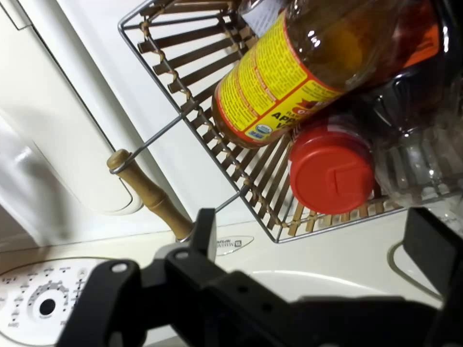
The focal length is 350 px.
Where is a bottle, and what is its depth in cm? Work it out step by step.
Location: (309, 61)
Opposite edges: (270, 28), (343, 93)
Span in the image = sqrt((343 - 270)**2 + (93 - 28)**2) = 98 px
Actual span ~ 6.5 cm
Distance = focal length * actual span / span in the image = 350 * 6.5 / 98 = 23.2 cm
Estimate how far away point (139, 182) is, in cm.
30.0
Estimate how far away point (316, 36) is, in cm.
21.7
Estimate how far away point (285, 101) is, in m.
0.25
